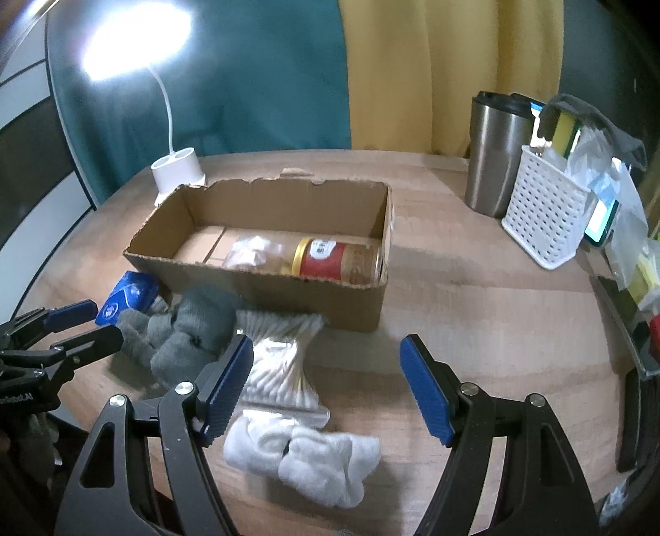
A straight line from the tumbler near (495, 156) to the white socks near (305, 453) would be 34.2 centimeters long.
A straight line from the grey socks near (185, 330) to the blue packet near (127, 295) would be 8.7 centimeters long.
A straight line from the jar near (338, 262) to the cardboard box near (330, 300) would be 2.7 centimeters long.
A straight line from point (246, 370) to the cotton swabs near (280, 363) would be 6.4 centimeters long.
A straight line from point (140, 339) to point (196, 419) would be 15.6 centimeters long.
A straight line from point (529, 342) to point (461, 374) would be 8.0 centimeters long.
The camera sees the cotton swabs near (280, 363) at a depth of 15.9 centimeters.
Measured from the camera, the white socks near (305, 453) is 11.6 centimeters away.
